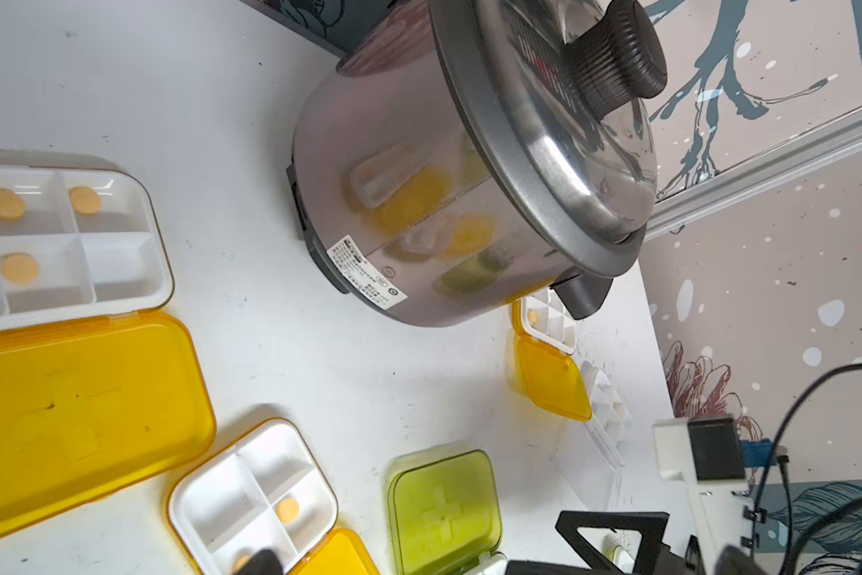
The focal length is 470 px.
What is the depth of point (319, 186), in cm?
26.8
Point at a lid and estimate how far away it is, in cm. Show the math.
Position in the image: (35, 418)
Opposite edges: (26, 329), (71, 507)
Apparent span = √((71 - 26)² + (507 - 329)²) = 184 px
Real span ≈ 7.3 cm
Depth = focal length × real span / apparent span = 470 × 7.3 / 184 = 18.6 cm
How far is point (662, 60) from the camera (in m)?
0.24
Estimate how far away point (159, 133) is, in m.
0.26
